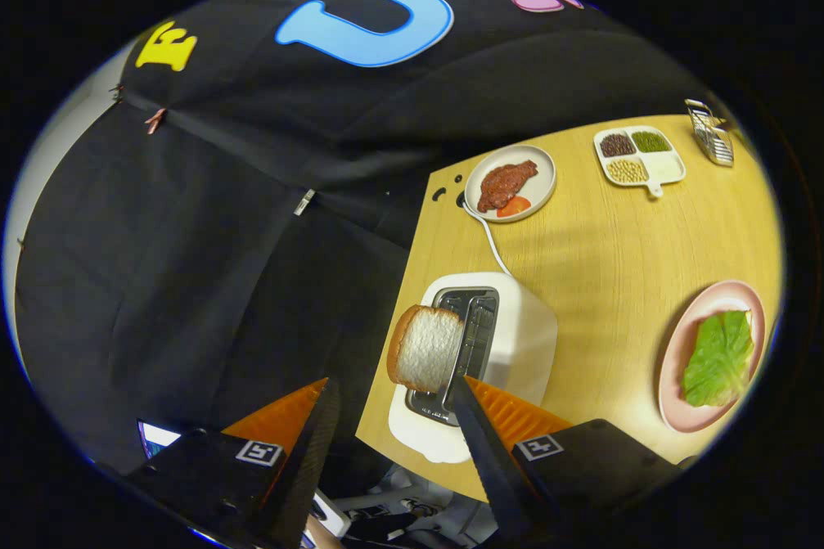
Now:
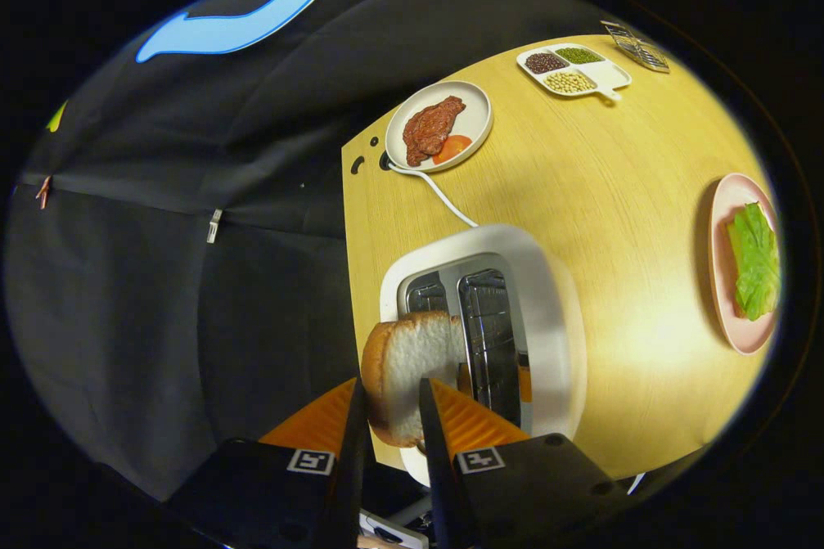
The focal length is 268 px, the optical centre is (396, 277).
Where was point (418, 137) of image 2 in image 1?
[492, 189]
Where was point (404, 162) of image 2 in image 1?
[475, 206]
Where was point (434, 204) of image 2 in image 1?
[485, 247]
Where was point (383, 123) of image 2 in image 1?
[470, 165]
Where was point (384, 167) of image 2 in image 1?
[459, 204]
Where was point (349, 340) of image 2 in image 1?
[376, 333]
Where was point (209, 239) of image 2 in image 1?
[297, 211]
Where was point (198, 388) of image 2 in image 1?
[233, 328]
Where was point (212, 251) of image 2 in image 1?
[295, 221]
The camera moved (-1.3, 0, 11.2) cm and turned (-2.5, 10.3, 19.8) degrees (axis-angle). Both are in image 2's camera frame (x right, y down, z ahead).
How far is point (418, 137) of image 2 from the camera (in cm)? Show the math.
Match in image 1: (492, 189)
Lens distortion: too large to triangulate
Estimated depth ≈ 37.4 cm
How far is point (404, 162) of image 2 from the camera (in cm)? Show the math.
Match in image 1: (475, 206)
Lens distortion: too large to triangulate
Estimated depth ≈ 40.4 cm
